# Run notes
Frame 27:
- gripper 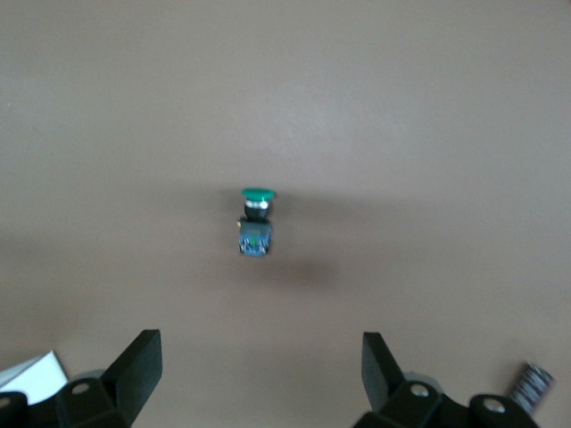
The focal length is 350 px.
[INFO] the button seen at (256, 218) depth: 41 cm.
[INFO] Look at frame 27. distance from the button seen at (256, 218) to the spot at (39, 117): 30 cm.
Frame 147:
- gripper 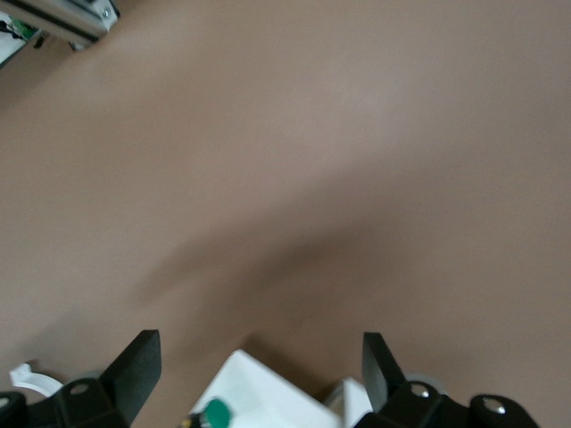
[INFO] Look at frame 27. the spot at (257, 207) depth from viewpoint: 40 cm.
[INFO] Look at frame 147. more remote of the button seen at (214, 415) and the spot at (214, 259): The spot at (214, 259).
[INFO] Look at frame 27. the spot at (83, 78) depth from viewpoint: 42 cm.
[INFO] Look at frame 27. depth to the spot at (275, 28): 39 cm.
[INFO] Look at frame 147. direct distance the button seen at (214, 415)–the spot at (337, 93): 41 cm.
